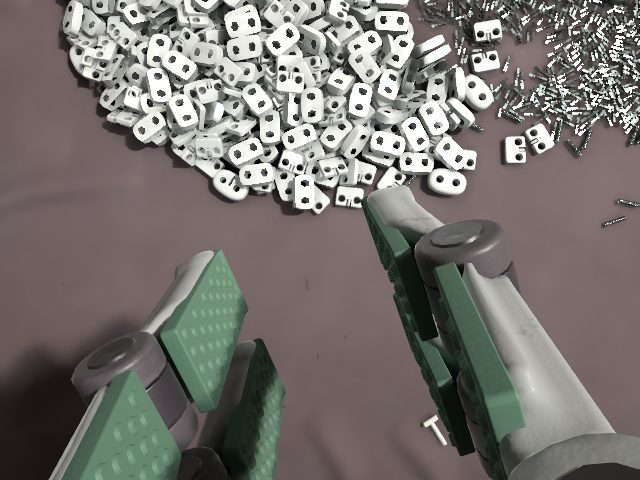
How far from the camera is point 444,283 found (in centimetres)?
7.4

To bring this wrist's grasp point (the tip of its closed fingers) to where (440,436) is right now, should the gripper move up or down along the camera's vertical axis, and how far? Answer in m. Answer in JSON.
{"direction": "down", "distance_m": 0.086}

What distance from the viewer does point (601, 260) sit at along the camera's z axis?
28.4cm

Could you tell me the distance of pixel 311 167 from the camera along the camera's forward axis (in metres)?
0.289

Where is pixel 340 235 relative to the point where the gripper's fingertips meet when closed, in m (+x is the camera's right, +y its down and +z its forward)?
(0.011, -0.026, 0.164)

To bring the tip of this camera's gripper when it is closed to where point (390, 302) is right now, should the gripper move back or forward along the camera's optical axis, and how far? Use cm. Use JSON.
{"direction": "forward", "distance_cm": 15.9}

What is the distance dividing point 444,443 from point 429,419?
1.5 centimetres

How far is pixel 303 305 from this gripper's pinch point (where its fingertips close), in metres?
0.162

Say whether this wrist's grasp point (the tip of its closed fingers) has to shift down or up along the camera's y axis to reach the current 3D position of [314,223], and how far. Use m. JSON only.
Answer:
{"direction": "up", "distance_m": 0.033}

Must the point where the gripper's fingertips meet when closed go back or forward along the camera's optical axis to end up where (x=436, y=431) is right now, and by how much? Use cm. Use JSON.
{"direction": "forward", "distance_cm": 14.9}

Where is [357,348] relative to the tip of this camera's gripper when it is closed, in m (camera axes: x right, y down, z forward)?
(0.021, 0.039, 0.158)

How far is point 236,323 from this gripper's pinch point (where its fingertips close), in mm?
23

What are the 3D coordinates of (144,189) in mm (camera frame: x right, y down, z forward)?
(-106, -30, 298)

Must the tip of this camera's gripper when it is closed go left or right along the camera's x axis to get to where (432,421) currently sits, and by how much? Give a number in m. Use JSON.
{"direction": "right", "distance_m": 0.062}

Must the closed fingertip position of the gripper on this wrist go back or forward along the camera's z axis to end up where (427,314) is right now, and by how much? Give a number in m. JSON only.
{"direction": "back", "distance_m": 0.032}

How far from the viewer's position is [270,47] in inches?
10.99

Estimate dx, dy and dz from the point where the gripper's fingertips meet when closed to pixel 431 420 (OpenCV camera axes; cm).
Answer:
(6.2, 7.8, 14.9)

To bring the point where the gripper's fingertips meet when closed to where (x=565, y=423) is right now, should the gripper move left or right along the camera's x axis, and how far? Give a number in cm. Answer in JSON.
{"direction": "right", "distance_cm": 2.4}
